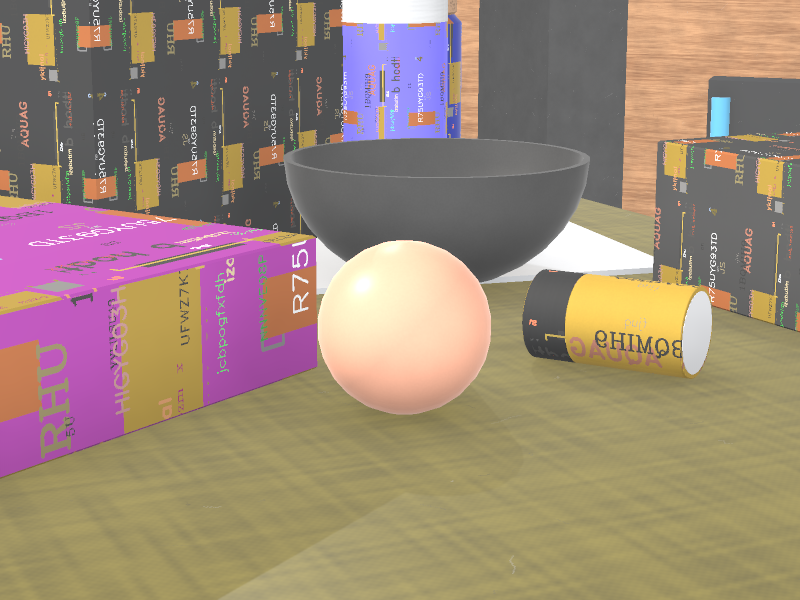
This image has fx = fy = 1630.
How far away from the viewer does the point at (83,283) sit? Round it.
0.50m
Depth estimate for the bowl seen at (439,207), please. Round it.
0.67m
Depth reading at the battery seen at (618,322)? Round it.
0.57m
nearer the camera? the point at (383,380) or the point at (702,209)
the point at (383,380)
